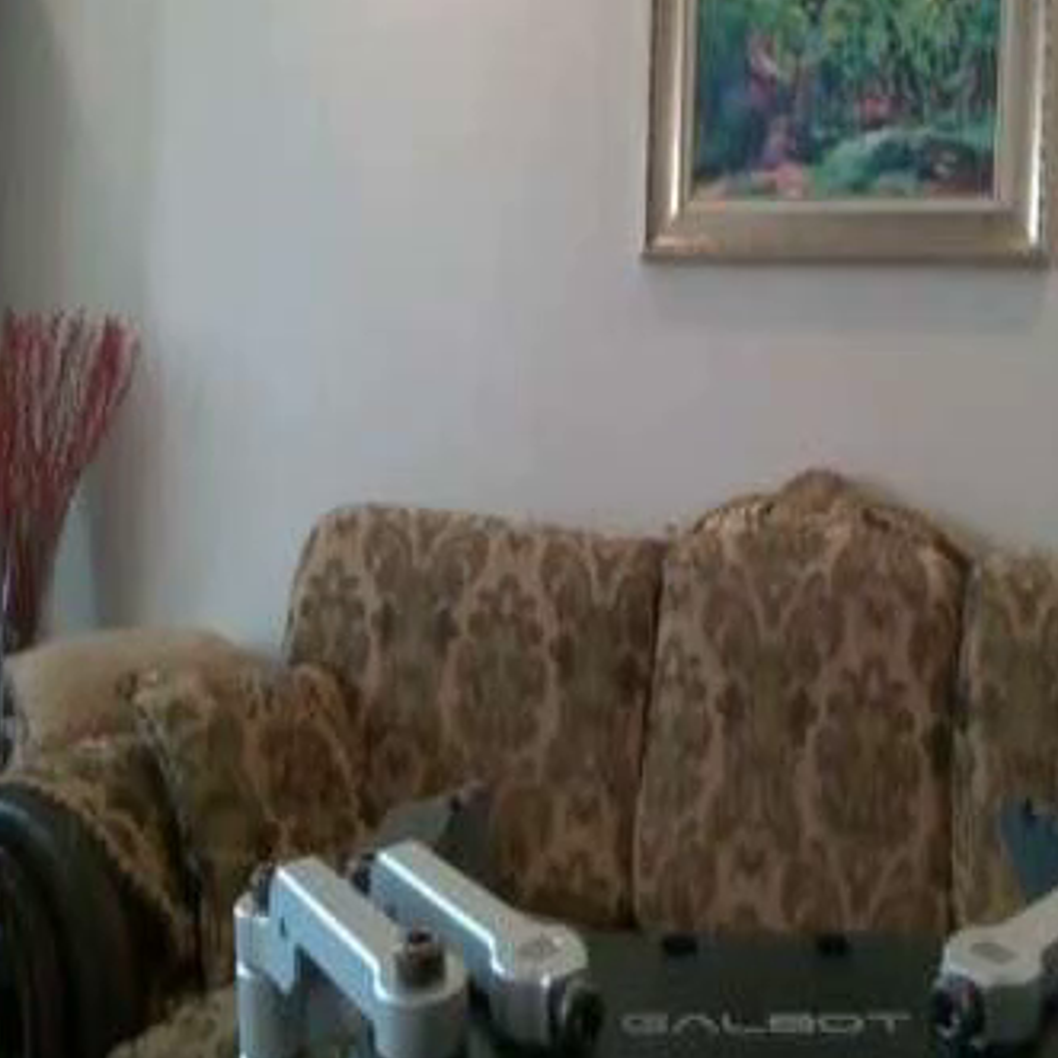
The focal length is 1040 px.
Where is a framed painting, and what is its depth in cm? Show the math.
Position in the image: (855, 33)
Edge pixels: (653, 23), (1056, 36)
Size in the image = √((1056 − 653)² + (36 − 23)²) = 403 px
Physical size ≈ 79.8 cm
Depth = focal length × physical size ÷ size in the image = 1040 × 79.8 ÷ 403 = 205.9 cm
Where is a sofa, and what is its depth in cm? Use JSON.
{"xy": [925, 711], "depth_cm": 173.9}
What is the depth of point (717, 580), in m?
1.869
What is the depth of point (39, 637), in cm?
243.2
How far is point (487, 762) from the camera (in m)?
1.884
